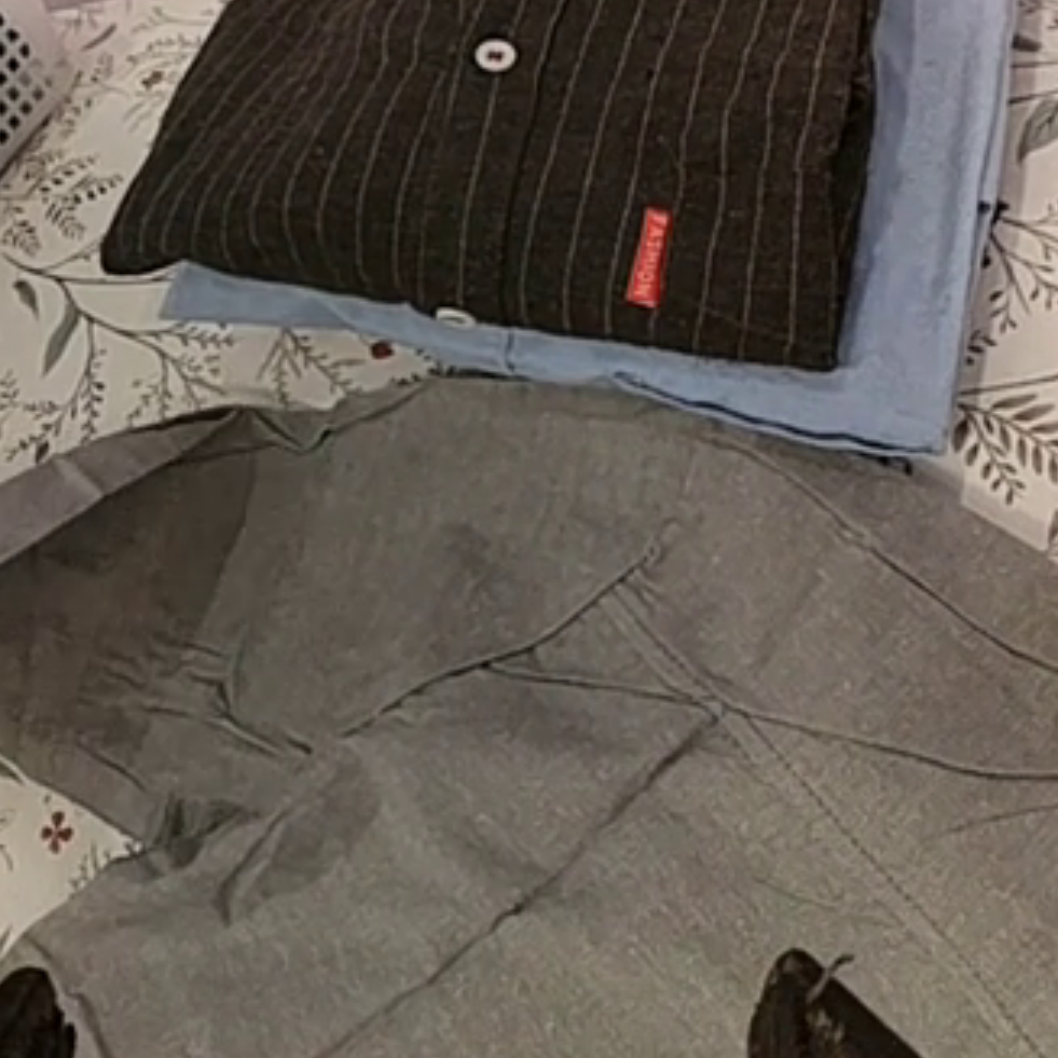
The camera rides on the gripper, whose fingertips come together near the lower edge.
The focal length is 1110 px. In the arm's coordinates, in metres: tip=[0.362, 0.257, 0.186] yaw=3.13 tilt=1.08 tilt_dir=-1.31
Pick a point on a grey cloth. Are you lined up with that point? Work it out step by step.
Grey cloth: at (493, 761)
Where the gripper would land if lowered straight down: (748, 1039)
Error right in the picture ≈ -0.058 m
Error up in the picture ≈ 0.079 m
Picture right, in the arm's axes = (cos(yaw), sin(yaw)) = (cos(3.13), sin(3.13)) = (-1.000, 0.012)
Picture up, in the arm's axes = (-sin(yaw), cos(yaw)) = (-0.012, -1.000)
Move = error right × picture right + error up × picture up = -0.058 × (-1.000, 0.012) + 0.079 × (-0.012, -1.000) = (0.057, -0.080) m
New position = tip + move = (0.362, 0.257) + (0.057, -0.080) = (0.419, 0.177) m
Distance to move = √(0.057² + (-0.080)²) = 0.098 m
Lined up (within 0.02 m)? 0.098 ≥ 0.02, so no
